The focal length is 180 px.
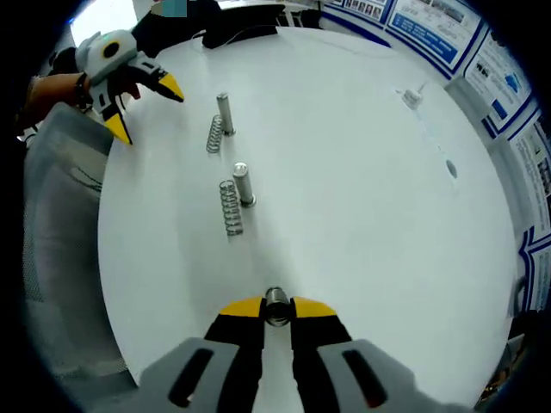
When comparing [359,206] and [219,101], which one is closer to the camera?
[219,101]

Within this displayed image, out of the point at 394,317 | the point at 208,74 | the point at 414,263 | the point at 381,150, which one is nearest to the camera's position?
the point at 394,317

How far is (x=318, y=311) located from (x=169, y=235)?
0.15m

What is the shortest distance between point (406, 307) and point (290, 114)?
0.924 ft

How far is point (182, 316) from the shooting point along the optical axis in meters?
0.13

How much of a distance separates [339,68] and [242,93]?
0.773 ft

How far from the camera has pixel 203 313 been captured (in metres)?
0.14

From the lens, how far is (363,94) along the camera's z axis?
0.841 feet

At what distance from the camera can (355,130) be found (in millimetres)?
219

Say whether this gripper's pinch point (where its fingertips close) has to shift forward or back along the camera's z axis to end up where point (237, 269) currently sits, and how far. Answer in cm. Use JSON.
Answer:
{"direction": "forward", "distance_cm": 2.9}

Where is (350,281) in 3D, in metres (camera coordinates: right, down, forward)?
(0.069, 0.067, 0.156)

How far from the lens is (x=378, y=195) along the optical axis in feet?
0.62

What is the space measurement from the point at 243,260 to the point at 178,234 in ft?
0.23

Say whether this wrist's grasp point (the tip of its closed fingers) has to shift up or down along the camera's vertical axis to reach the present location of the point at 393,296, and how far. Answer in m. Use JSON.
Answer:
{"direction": "down", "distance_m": 0.029}

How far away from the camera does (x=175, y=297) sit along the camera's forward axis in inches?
5.51

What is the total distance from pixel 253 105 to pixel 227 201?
5.81 inches

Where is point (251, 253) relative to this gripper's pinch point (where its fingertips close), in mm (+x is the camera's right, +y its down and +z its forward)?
(-28, -25, 34)

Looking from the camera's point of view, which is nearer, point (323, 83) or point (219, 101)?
point (219, 101)

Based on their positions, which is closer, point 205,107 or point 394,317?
point 394,317

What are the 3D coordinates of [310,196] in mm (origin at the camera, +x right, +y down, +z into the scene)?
(32, -16, 181)

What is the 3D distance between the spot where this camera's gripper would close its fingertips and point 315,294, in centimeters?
4.1

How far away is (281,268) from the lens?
15.7cm

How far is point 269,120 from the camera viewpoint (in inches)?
8.32

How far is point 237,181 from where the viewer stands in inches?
4.99

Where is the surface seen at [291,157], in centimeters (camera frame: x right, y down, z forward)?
(1.4, -6.2, 19.5)

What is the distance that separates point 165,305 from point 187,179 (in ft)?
0.44

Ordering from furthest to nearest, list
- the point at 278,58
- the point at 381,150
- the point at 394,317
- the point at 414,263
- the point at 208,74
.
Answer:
the point at 278,58 → the point at 208,74 → the point at 381,150 → the point at 414,263 → the point at 394,317
